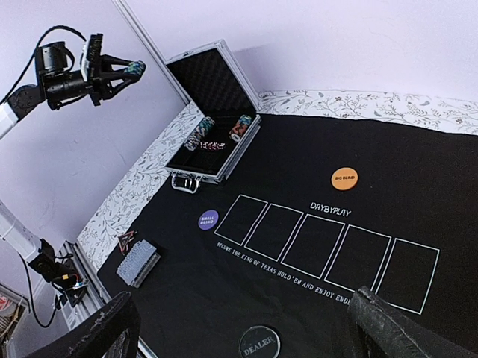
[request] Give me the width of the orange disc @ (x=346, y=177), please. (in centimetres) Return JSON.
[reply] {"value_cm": 4.7}
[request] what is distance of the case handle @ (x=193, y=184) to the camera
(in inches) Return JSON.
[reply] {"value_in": 23.7}
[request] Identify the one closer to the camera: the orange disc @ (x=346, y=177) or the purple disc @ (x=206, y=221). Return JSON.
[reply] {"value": "orange disc"}
